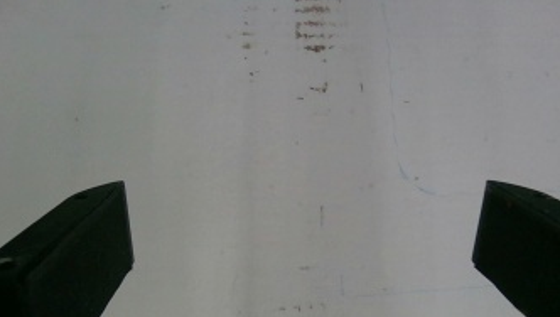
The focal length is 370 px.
Find the real distance, not the image one, between the spot at (333,176) and the spot at (14,171).
22 centimeters.
Find the real distance, not the image one, between the spot at (34,21) and the spot at (538,289).
32 centimeters.
Find the real distance, not the image one, between the spot at (287,236) and the spot at (253,68).
13 centimeters.
